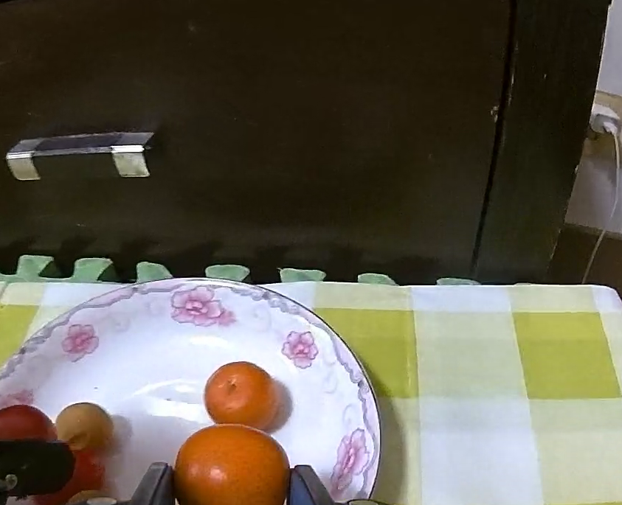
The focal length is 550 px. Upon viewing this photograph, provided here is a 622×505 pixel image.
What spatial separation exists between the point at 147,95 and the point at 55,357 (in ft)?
0.487

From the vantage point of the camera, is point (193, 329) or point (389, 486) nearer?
point (389, 486)

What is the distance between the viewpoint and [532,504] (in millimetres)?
212

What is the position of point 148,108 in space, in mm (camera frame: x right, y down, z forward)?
(-86, -81, 287)

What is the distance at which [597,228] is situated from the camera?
72.3cm

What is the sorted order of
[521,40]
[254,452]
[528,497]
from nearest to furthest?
[254,452] < [528,497] < [521,40]

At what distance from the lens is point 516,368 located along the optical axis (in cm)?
26.9

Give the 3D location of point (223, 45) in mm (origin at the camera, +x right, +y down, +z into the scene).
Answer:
(-41, -106, 262)

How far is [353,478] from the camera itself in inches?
7.86

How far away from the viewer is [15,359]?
0.240 metres

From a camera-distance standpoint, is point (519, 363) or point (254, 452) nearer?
point (254, 452)

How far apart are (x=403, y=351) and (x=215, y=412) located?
0.345ft

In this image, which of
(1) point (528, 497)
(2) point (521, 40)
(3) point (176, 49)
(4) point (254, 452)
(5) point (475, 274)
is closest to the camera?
(4) point (254, 452)

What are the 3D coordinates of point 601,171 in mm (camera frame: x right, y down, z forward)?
(401, -126, 678)

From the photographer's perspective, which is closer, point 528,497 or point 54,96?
point 528,497

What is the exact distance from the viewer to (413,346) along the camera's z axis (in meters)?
0.283

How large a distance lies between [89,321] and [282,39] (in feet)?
0.570

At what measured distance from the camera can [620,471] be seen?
21.9cm

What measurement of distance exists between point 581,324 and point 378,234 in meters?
0.130

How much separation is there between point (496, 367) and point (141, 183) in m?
0.225

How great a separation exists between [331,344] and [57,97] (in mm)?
207

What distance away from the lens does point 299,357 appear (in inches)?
10.15

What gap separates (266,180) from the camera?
0.306 m
